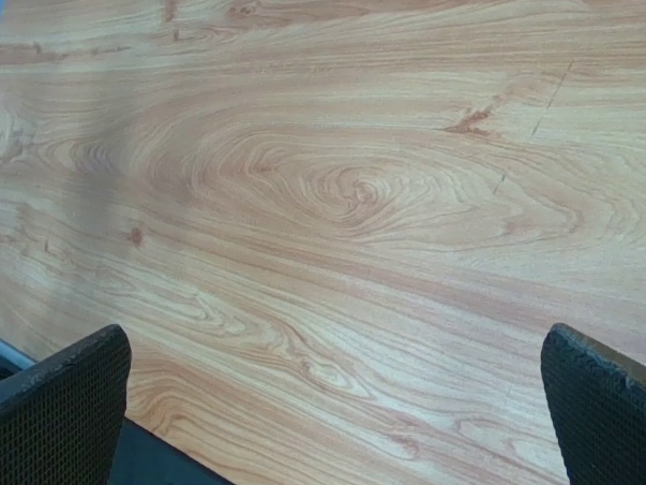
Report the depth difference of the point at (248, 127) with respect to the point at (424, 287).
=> It's 4.1 in farther away.
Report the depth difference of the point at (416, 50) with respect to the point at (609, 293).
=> It's 3.2 in farther away.
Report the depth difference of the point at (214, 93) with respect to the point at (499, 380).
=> It's 6.5 in farther away.
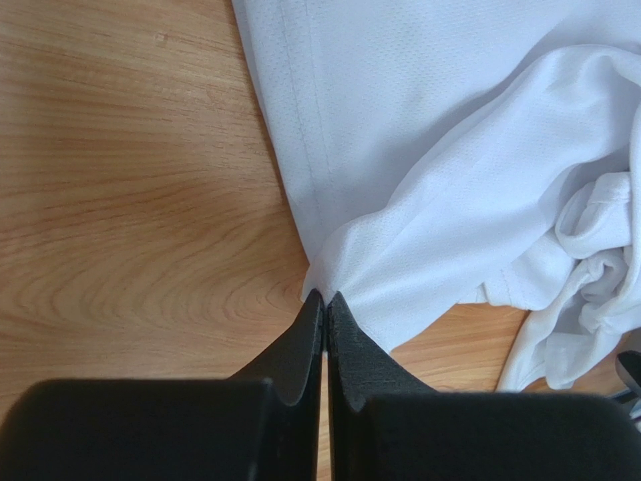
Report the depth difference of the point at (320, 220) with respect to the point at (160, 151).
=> It's 1.4 in farther away.
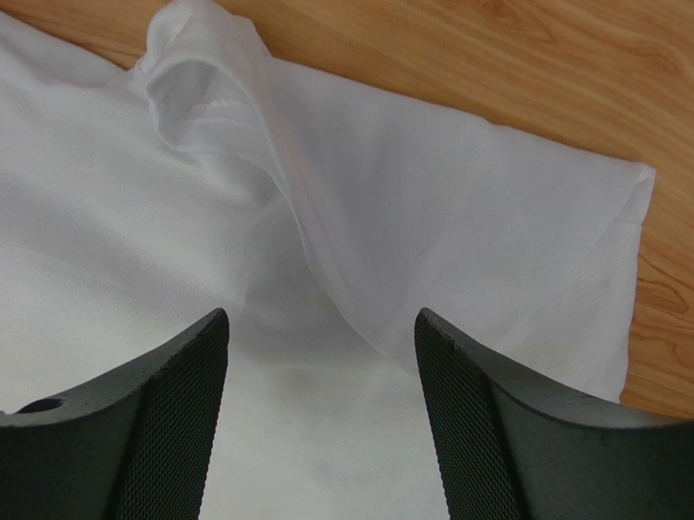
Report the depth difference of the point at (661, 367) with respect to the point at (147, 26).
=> It's 2.9 in farther away.
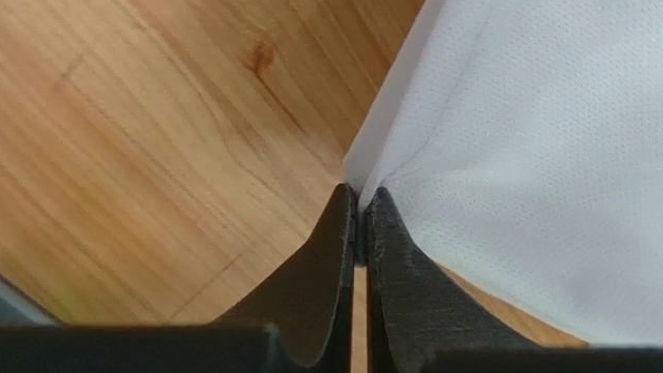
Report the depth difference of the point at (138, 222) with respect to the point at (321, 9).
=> It's 0.9 in farther away.
